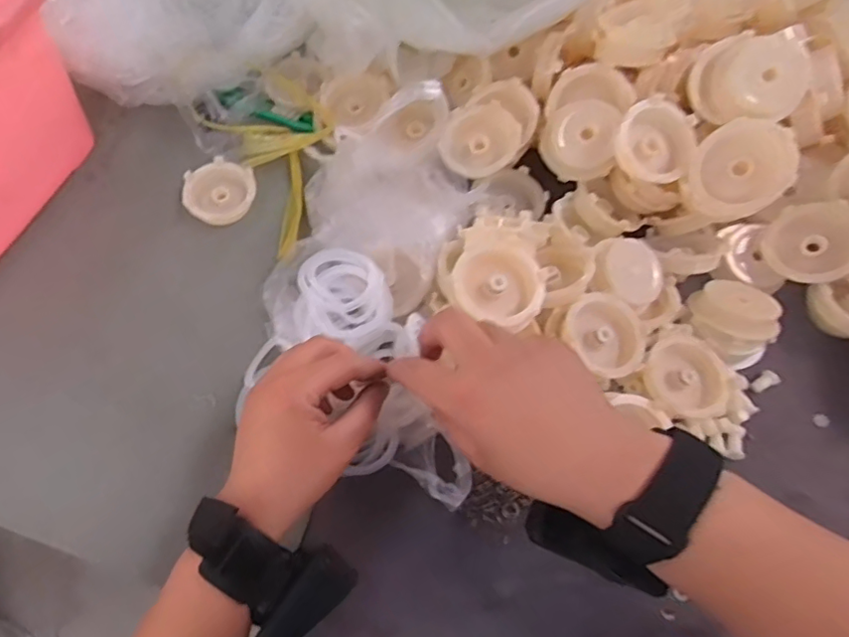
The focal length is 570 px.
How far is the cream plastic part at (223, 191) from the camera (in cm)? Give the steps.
Edges: (181, 191), (256, 191)
True size ~ 6.3 cm
Apparent size = 256 - 181 = 75 px
Depth = focal length * true size / apparent size = 570 * 6.3 / 75 = 47.9 cm
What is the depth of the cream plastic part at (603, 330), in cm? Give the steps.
Edges: (574, 301), (638, 369)
True size ~ 6.2 cm
Apparent size = sqrt((638 - 574)**2 + (369 - 301)**2) = 93 px
Depth = focal length * true size / apparent size = 570 * 6.2 / 93 = 38.0 cm
